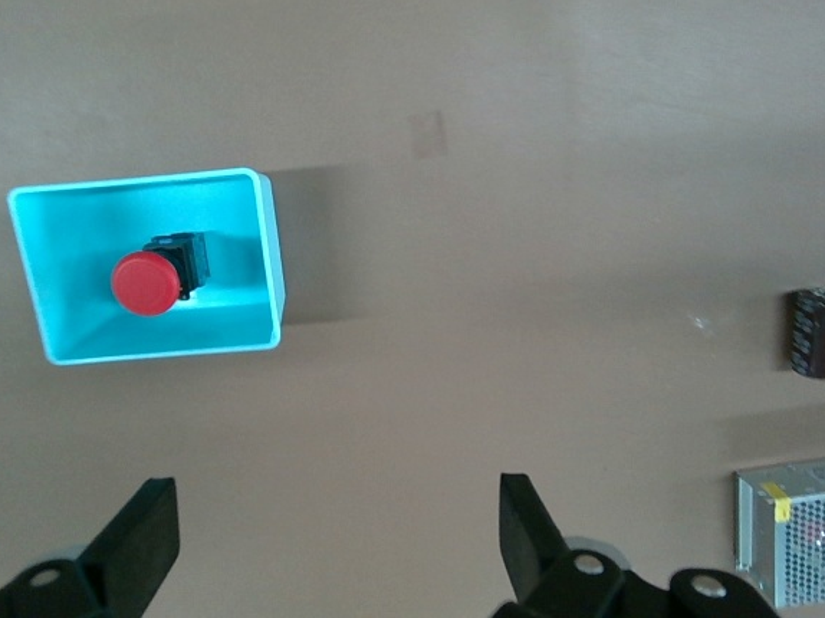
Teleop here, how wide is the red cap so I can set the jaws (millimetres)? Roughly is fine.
39
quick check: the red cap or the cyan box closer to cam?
red cap
